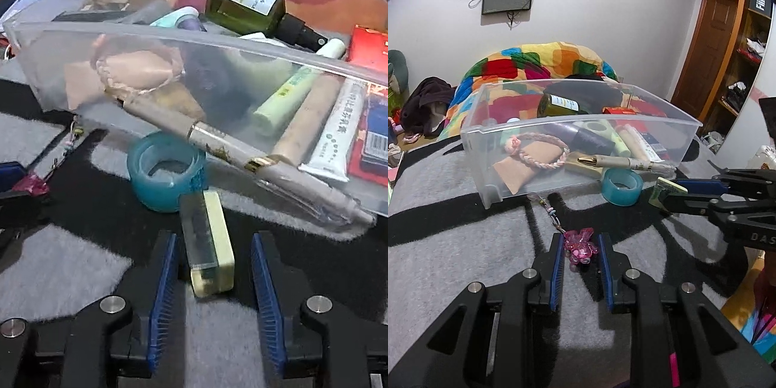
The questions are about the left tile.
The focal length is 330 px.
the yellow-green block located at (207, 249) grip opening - 1.6 centimetres
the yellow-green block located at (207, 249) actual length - 4.2 centimetres
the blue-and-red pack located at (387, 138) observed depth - 10.9 centimetres
